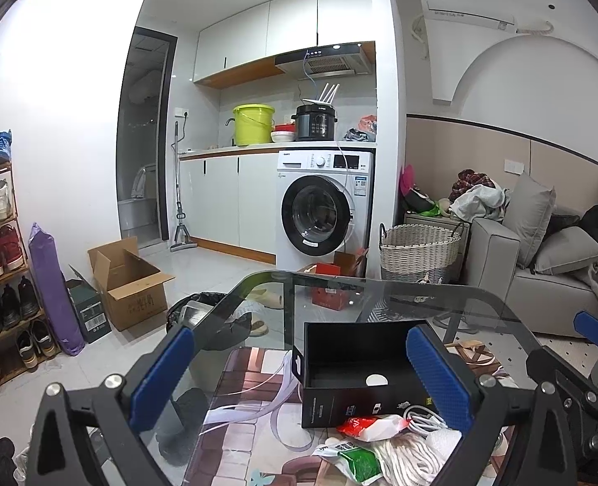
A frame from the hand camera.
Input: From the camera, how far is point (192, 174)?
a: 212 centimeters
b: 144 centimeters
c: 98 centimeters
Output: a: 212 centimeters
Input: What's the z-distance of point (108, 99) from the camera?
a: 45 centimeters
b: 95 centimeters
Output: b: 95 centimeters
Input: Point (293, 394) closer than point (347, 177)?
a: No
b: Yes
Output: b: Yes
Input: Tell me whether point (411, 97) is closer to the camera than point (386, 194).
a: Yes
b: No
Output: b: No
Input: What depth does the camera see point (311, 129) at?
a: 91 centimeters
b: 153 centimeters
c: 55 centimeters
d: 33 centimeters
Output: b: 153 centimeters
